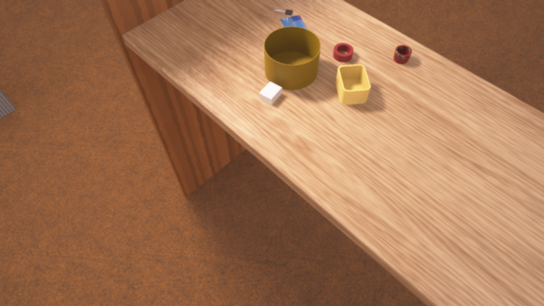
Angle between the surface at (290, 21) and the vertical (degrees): 90°
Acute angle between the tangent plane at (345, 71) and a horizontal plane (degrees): 90°
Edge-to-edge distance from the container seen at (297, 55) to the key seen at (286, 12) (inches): 5 inches
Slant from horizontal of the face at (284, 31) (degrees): 90°
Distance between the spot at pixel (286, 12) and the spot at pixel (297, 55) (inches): 7 inches
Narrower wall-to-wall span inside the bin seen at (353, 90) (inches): 2 inches
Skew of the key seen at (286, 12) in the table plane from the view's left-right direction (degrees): 15°
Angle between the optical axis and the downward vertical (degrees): 34°
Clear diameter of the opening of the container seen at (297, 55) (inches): 5 inches
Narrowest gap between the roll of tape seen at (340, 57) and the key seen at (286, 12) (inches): 7 inches
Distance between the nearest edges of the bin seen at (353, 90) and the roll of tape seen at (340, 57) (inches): 2 inches
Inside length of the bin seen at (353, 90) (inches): 3 inches
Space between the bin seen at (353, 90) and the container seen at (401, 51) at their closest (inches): 4 inches
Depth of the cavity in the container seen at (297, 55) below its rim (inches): 3 inches
